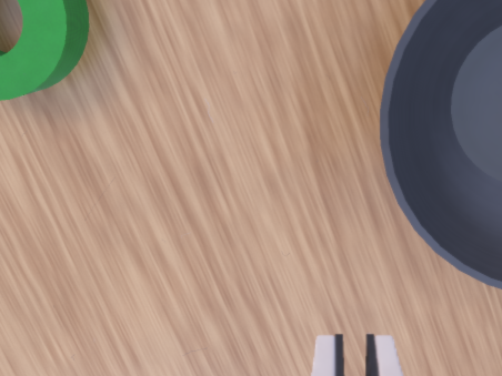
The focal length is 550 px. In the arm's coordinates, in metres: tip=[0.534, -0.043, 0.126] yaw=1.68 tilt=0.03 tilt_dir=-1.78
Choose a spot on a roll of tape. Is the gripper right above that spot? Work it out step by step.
Roll of tape: at (39, 0)
Going straight down, the gripper lands at: (351, 206)
Offset right in the image ≈ -0.118 m
Offset up in the image ≈ 0.089 m
Image right, in the arm's axes = (cos(yaw), sin(yaw)) = (cos(1.68), sin(1.68)) = (-0.109, 0.994)
Image up, in the arm's axes = (-sin(yaw), cos(yaw)) = (-0.994, -0.109)
Move = offset right * image right + offset up * image up = -0.118 * (-0.109, 0.994) + 0.089 * (-0.994, -0.109) = (-0.076, -0.127) m
New position = tip + move = (0.534, -0.043) + (-0.076, -0.127) = (0.458, -0.170) m
Length of the move = sqrt((-0.076)^2 + (-0.127)^2) = 0.148 m
Lined up (within 0.02 m)? 0.148 >= 0.02, so no
